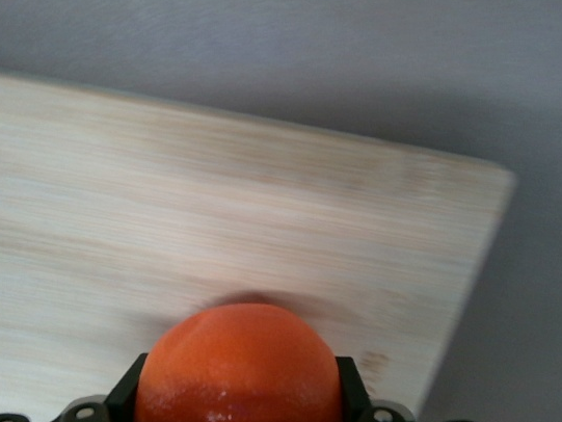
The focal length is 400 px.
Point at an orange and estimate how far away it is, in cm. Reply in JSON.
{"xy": [239, 395], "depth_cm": 11.5}
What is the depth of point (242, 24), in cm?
14.0
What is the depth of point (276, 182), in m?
0.147
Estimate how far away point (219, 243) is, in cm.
15.6
